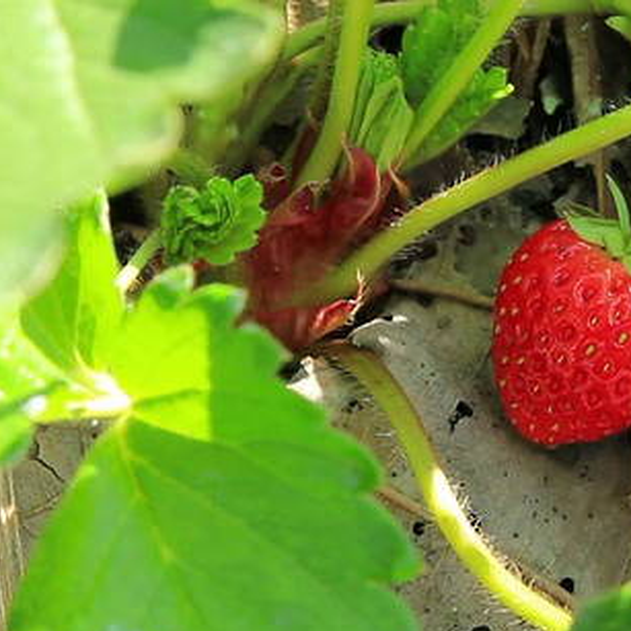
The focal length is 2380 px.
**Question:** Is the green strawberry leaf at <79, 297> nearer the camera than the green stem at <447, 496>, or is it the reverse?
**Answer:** green strawberry leaf

